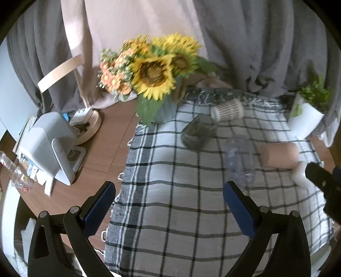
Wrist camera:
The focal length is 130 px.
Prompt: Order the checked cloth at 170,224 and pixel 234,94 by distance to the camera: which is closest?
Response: checked cloth at 170,224

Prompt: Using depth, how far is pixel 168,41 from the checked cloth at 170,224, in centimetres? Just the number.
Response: 42.5

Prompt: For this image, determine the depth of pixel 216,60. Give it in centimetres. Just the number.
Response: 42.5

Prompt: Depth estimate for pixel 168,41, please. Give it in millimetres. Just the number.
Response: 257

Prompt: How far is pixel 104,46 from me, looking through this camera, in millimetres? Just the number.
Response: 321

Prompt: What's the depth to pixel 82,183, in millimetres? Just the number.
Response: 317

